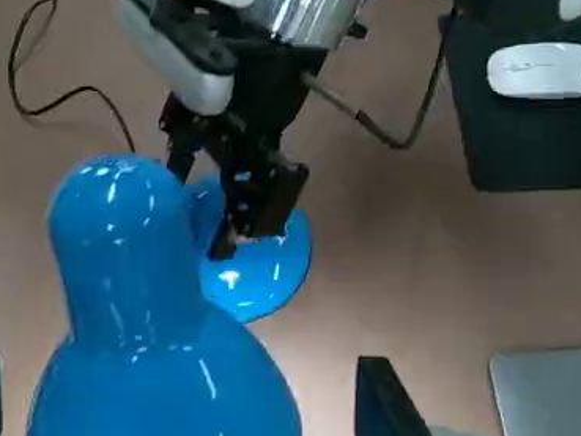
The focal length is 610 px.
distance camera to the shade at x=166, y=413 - 216 mm
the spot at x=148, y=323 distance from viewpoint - 219 mm
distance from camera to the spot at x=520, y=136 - 598 mm
